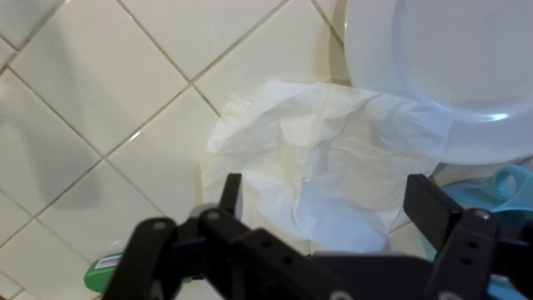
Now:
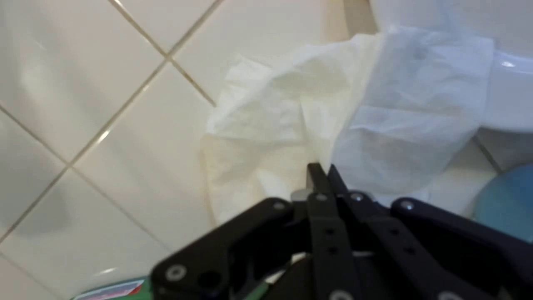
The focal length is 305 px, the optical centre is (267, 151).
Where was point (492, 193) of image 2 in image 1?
hidden
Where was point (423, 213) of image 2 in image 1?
on the gripper
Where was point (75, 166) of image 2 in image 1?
[109, 158]
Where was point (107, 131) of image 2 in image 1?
[137, 134]
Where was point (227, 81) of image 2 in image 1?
[236, 104]
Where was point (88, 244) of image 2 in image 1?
[113, 219]
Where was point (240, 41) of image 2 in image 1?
[248, 76]
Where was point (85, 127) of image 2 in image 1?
[120, 130]
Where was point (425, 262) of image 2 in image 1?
on the gripper
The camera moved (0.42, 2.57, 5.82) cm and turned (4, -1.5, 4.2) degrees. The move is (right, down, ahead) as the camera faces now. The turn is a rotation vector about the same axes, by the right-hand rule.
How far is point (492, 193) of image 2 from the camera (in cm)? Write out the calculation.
Match in image 1: hidden, so can't triangulate
Depth by eye: about 20.0 cm
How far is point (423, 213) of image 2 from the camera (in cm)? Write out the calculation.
Match in image 1: it moves with the camera, so can't triangulate
Depth by eye: about 11.4 cm
